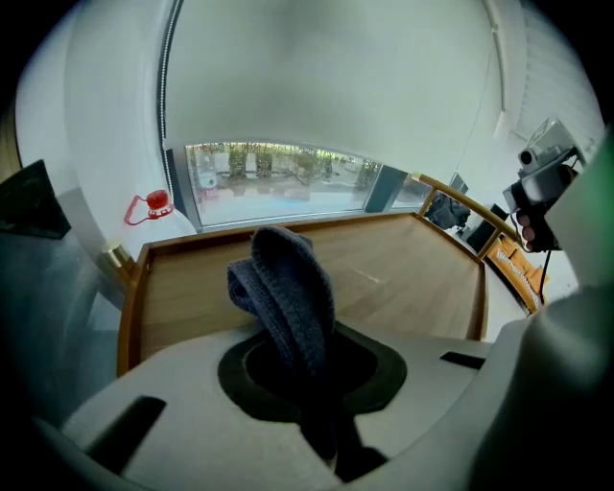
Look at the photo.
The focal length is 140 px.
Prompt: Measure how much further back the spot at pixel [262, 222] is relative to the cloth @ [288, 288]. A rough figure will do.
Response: Something like 524 millimeters.

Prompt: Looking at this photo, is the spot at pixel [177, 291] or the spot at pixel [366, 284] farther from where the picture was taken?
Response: It's the spot at pixel [366, 284].

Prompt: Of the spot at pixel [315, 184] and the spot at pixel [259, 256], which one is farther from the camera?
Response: It would be the spot at pixel [315, 184].

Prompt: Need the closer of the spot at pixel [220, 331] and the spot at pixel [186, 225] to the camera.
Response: The closer one is the spot at pixel [220, 331].

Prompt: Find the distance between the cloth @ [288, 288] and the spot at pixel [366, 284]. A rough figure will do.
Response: They're about 121 millimeters apart.

